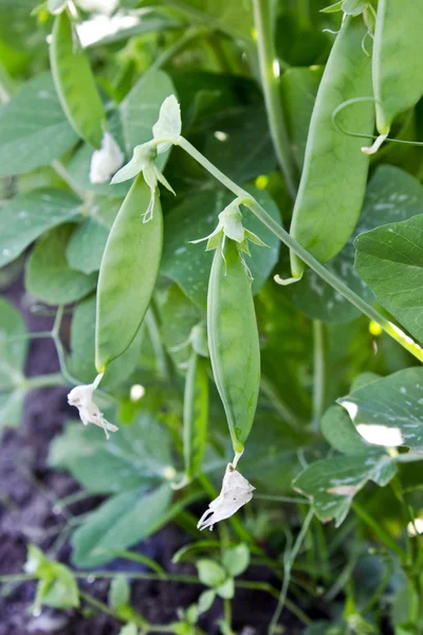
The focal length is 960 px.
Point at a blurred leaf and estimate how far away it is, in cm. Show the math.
Location: (202, 225)
Edges: (163, 256), (278, 220)
Span in pixels = √((278 − 163)² + (256 − 220)²) = 121 px
Actual span ≈ 3.8 cm
Distance from the camera = focal length × actual span / span in pixels = 960 × 3.8 / 121 = 30.1 cm
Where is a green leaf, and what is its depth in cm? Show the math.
Location: (113, 455)
Edges: (49, 458), (169, 453)
Span in pixels = √((169 − 49)² + (458 − 453)²) = 120 px
Actual span ≈ 5.4 cm
Distance from the camera = focal length × actual span / span in pixels = 960 × 5.4 / 120 = 43.2 cm
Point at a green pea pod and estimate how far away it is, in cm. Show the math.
Location: (335, 152)
Edges: (297, 277), (359, 17)
Span in pixels = √((359 − 297)² + (277 − 17)²) = 267 px
Actual span ≈ 7.5 cm
Distance from the camera = focal length × actual span / span in pixels = 960 × 7.5 / 267 = 27.0 cm
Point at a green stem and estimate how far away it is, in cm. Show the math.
Location: (318, 370)
Edges: (317, 429), (318, 320)
Span in pixels = √((318 − 317)² + (429 − 320)²) = 109 px
Actual span ≈ 4.2 cm
Distance from the camera = focal length × actual span / span in pixels = 960 × 4.2 / 109 = 37.0 cm
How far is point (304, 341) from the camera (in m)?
0.423
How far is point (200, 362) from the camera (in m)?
0.312
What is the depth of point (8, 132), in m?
0.336
